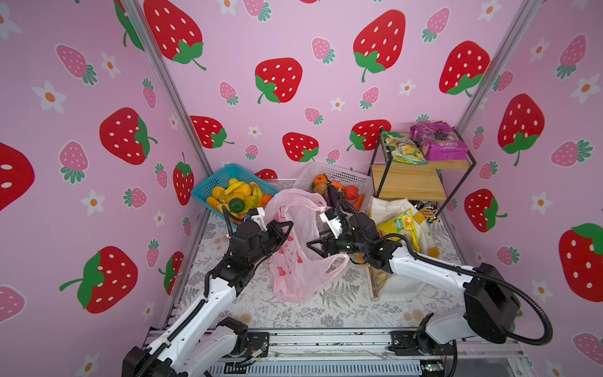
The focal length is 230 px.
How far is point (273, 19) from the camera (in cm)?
74.6
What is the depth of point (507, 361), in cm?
72.8
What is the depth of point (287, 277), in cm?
85.7
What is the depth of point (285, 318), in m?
0.809
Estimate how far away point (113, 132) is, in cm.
64.2
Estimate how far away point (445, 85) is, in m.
0.907
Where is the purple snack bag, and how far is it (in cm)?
(438, 140), 80.2 cm
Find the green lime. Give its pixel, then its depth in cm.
(236, 205), 101.1 cm
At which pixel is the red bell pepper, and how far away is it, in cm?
(351, 192), 110.9 cm
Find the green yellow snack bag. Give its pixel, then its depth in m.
(403, 150), 0.799 m
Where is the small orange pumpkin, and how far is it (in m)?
(319, 178), 1.186 m
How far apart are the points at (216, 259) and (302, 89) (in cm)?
77.7
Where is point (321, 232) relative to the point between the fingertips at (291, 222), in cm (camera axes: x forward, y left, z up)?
0.8, -9.9, -3.3
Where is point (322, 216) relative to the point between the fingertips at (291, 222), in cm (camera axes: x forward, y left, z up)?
-5.1, -9.9, 2.3
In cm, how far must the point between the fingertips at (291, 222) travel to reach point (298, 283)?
21.0
